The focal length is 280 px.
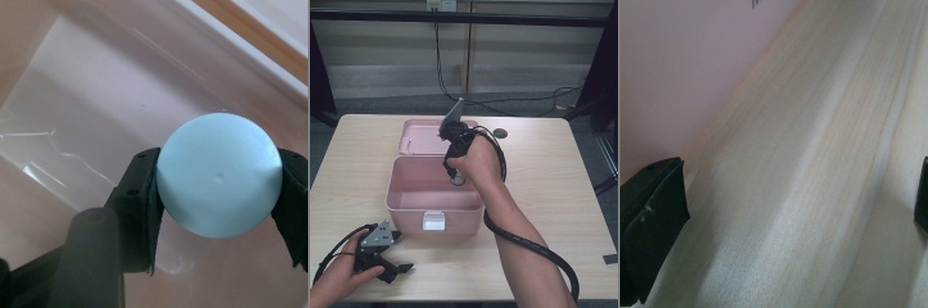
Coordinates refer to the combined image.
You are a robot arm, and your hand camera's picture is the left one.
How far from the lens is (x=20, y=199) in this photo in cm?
21.9

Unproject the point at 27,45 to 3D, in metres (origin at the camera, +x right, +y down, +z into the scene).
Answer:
(-0.095, -0.083, 0.227)

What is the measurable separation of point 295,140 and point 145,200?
16.1 centimetres

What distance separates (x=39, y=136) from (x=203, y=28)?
184mm

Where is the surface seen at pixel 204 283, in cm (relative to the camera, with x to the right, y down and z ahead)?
(4.3, 10.9, 23.1)

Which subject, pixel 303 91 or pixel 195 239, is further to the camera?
pixel 195 239

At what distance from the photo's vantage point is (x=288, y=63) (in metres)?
0.096

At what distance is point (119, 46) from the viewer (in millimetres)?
221

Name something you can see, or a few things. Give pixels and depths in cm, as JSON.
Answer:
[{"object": "pale blue ball", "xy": [217, 184], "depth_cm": 8.4}, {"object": "box floor", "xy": [67, 128], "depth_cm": 23.6}]

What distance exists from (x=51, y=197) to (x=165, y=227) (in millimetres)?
96

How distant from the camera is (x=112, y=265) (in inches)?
2.18

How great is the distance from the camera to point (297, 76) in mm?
95

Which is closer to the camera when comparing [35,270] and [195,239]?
[35,270]

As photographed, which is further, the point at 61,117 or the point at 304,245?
the point at 61,117

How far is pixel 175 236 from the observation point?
233 mm

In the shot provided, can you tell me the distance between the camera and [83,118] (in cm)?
23.3

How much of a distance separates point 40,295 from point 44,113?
7.76 inches

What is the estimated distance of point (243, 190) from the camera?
0.272 feet
